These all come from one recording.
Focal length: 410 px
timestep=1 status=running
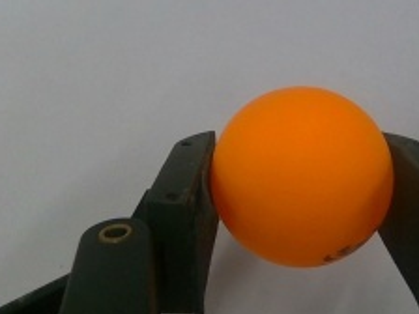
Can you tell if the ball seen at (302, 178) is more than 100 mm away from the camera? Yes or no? No
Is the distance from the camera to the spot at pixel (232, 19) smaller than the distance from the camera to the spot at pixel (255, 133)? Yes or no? No
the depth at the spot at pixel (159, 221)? 78 mm
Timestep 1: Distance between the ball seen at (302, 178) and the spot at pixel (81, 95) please 103 mm
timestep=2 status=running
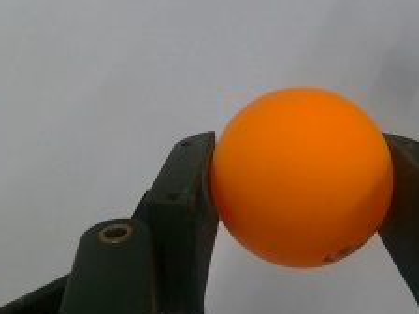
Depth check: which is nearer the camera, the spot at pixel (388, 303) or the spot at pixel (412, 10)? The spot at pixel (388, 303)
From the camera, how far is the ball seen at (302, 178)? 82 mm
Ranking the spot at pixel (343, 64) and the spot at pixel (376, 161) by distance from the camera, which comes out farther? The spot at pixel (343, 64)
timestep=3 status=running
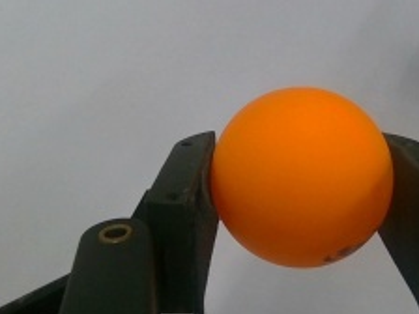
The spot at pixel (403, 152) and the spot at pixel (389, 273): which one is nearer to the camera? The spot at pixel (403, 152)
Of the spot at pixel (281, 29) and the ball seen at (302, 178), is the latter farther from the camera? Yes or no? No
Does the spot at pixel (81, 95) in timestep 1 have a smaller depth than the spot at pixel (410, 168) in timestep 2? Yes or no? No
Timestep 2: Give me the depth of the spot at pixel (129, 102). 225 mm
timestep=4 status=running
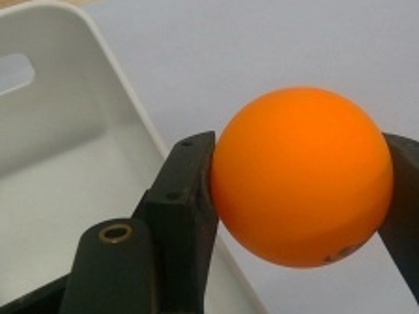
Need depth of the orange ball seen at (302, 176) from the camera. 82 mm
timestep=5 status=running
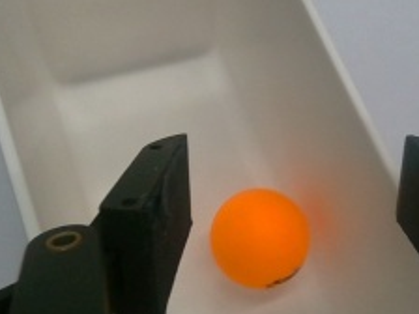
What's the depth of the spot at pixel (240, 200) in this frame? 172 mm
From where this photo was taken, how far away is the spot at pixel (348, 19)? 252 mm
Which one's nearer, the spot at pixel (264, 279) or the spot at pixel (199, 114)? The spot at pixel (264, 279)
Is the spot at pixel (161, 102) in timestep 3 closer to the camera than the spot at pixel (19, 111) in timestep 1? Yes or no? No
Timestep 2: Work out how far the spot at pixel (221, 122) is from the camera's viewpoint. 228 mm
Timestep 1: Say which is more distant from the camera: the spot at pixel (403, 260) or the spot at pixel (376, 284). The spot at pixel (376, 284)
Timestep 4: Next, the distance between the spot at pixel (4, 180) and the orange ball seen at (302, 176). 209 mm
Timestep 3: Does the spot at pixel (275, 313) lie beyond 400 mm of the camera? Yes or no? No
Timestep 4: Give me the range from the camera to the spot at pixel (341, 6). 318 mm
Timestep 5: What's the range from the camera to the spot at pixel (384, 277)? 136 mm
